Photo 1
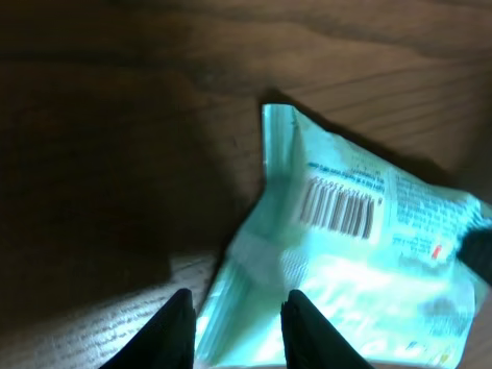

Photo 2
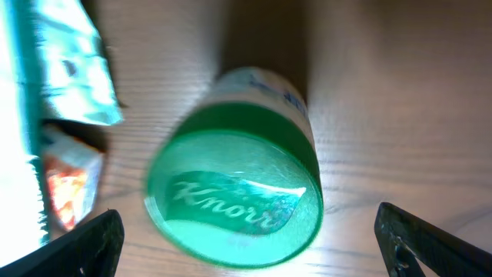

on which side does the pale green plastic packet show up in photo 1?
right

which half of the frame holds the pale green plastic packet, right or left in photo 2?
left

